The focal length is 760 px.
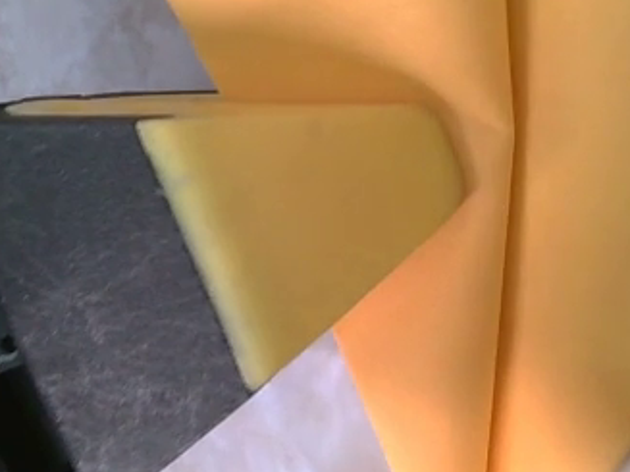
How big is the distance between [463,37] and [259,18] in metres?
0.030

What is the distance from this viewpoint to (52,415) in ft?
0.295

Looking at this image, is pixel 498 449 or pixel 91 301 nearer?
pixel 91 301

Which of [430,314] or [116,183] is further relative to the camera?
[430,314]

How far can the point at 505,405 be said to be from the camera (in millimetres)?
113

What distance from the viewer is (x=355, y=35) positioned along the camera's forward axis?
10.5 cm

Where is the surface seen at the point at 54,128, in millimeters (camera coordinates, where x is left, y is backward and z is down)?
(29, -84, -12)

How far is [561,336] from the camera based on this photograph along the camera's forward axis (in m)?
0.103

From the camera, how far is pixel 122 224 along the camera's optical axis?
0.082 metres

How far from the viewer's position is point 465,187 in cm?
10.6

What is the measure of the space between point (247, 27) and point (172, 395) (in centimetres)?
5.5

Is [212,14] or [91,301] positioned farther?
[212,14]

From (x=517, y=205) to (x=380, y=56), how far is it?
2.8 centimetres

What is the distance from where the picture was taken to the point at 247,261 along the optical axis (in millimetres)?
82

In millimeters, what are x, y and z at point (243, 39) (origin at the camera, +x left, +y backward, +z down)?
(11, -113, -29)

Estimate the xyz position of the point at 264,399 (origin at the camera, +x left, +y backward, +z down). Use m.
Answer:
(0.012, -0.177, 0.038)

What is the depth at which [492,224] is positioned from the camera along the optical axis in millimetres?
105

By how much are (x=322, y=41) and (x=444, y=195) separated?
0.028 meters

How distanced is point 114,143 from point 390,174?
0.113 feet

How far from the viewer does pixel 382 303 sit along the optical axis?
0.123 m

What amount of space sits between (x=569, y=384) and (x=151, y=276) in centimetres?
5.9
